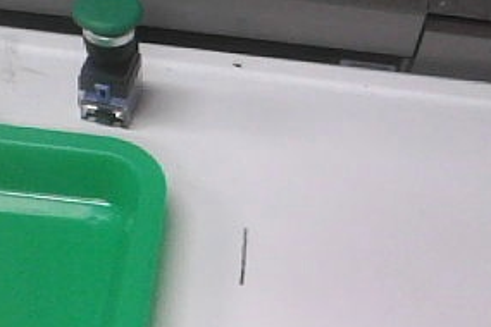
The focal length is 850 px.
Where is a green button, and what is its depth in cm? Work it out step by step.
Position in the image: (105, 11)
Edges: (73, 12), (142, 12)
Size in the image = 142 - 73 = 69 px
Real size ~ 3.7 cm
Distance = focal length * real size / size in the image = 850 * 3.7 / 69 = 45.6 cm
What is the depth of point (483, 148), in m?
0.54
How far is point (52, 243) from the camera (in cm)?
44.8
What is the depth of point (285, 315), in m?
0.44
